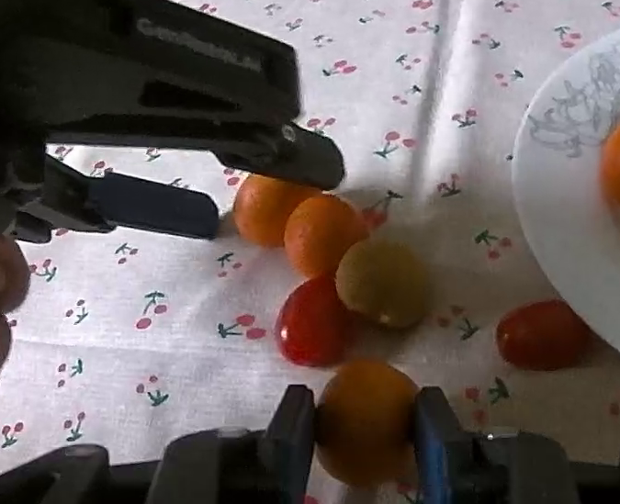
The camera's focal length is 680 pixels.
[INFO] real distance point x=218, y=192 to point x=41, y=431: 12.4cm
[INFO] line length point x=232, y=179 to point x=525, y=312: 15.3cm
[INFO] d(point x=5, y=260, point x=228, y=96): 6.6cm
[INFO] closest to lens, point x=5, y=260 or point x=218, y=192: point x=5, y=260
